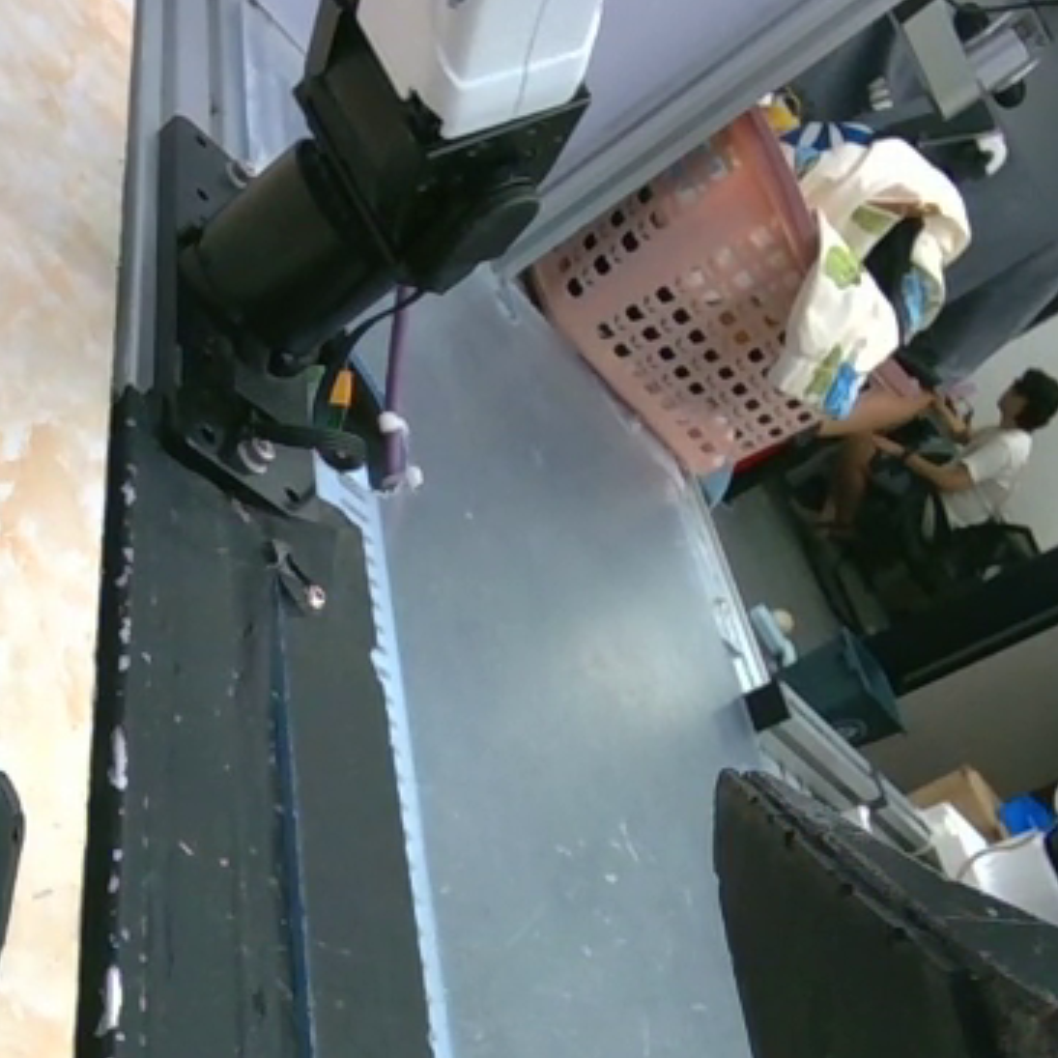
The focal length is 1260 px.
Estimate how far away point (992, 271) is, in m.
1.086
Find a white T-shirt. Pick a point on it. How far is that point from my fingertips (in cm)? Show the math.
Where the fingertips would meet: pixel (359, 803), depth ≈ 14.9 cm
White T-shirt: pixel (1001, 450), depth ≈ 447.4 cm
Ahead = object depth − fingertip depth = 447.4 − 14.9 = 432.5 cm
Right of the fingertips ≈ 230.6 cm
Down from the fingertips ≈ -70.2 cm
Straight-line distance = √(ahead² + right² + down²) = √(432.5² + 230.6² + (-70.2)²) = 495.1 cm
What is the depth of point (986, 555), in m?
4.609
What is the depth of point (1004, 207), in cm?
105.7
